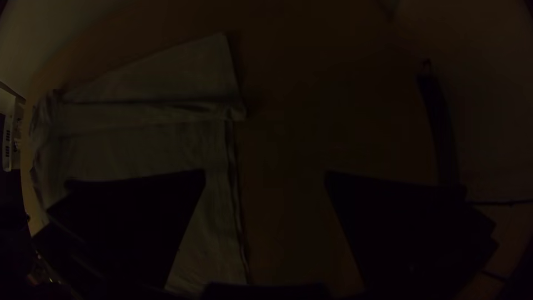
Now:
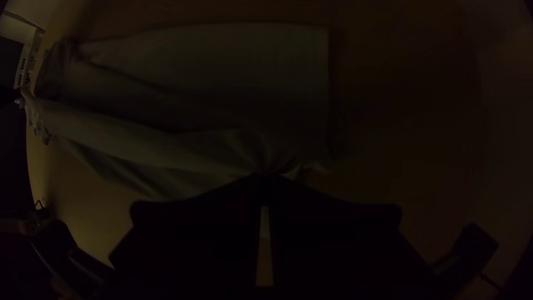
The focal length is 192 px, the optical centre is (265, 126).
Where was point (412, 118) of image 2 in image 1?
[312, 65]
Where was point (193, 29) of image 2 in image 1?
[144, 60]
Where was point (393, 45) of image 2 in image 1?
[280, 24]
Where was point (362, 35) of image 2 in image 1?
[254, 27]
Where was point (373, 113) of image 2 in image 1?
[273, 71]
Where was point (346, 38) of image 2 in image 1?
[242, 33]
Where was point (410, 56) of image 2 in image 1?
[297, 26]
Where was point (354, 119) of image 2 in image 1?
[259, 80]
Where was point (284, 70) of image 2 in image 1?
[203, 65]
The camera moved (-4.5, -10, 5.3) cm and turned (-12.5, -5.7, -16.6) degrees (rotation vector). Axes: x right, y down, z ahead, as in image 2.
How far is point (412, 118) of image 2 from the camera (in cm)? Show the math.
In image 1: (312, 65)
Lens distortion: too large to triangulate
Depth by eye ≈ 16.4 cm
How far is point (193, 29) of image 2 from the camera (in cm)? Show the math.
In image 1: (144, 60)
Lens distortion: too large to triangulate
Depth by eye ≈ 17.6 cm
